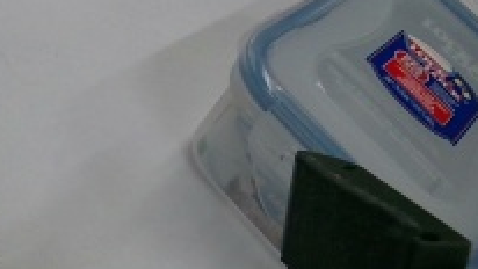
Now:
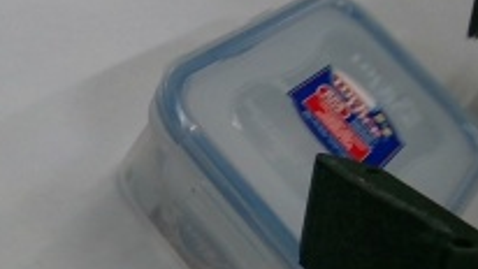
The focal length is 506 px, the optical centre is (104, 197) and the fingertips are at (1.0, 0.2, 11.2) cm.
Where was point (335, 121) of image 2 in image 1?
[415, 85]
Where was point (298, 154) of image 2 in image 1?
[384, 117]
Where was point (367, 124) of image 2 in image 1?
[447, 87]
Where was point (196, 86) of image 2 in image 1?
[278, 53]
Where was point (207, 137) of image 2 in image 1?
[295, 103]
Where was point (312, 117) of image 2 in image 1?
[392, 81]
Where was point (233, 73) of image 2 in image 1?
[312, 39]
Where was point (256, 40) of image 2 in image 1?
[329, 7]
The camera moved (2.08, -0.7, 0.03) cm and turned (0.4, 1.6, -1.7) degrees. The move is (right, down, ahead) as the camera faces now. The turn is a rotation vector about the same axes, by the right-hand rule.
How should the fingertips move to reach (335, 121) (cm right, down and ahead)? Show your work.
In image 1: (415, 85)
Lens distortion: small
Corrected for the turn = (415, 85) rotated by (-0.4, -1.6, 1.7) degrees = (398, 99)
Disparity in x = 398 - 335 = 63 px
Pixels from centre = 398 - 104 = 294 px
Depth = (focal length * move right - pixels from centre * move ahead) / disparity = (506 * 2.08 - 294 * 0.03) / 63 = (1052.48 - 8.82) / 63 = 1043.66 / 63 = 16.6 cm
Right of the camera = (x - centre x) * depth / focal length = (335 - 104) * 16.6 / 506 = 7.6 cm
Down from the camera = (y - centre y) * depth / focal length = (121 - 197) * 16.6 / 506 = -2.5 cm
From the fingertips = (right, down, depth) - fingertips = (7.6, -2.5, 16.6) - (1.0, 0.2, 11.2) = (6.6, -2.7, 5.4) cm
Would closing now pinch that exact spot? no
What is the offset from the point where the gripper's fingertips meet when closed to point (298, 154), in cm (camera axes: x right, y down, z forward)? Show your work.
In image 1: (384, 117)
Lens distortion: small
Corrected for the turn = (384, 117) rotated by (-0.4, -1.6, 1.7) degrees = (368, 130)
Disparity in x = 368 - 298 = 70 px
Pixels from centre = 368 - 104 = 264 px
Depth = (focal length * move right - pixels from centre * move ahead) / disparity = (506 * 2.08 - 264 * 0.03) / 70 = (1052.48 - 7.92) / 70 = 1044.56 / 70 = 14.9 cm
Right of the camera = (x - centre x) * depth / focal length = (298 - 104) * 14.9 / 506 = 5.7 cm
Down from the camera = (y - centre y) * depth / focal length = (154 - 197) * 14.9 / 506 = -1.3 cm
From the fingertips = (right, down, depth) - fingertips = (5.7, -1.3, 14.9) - (1.0, 0.2, 11.2) = (4.7, -1.5, 3.7) cm
Would closing now pinch that exact spot? no
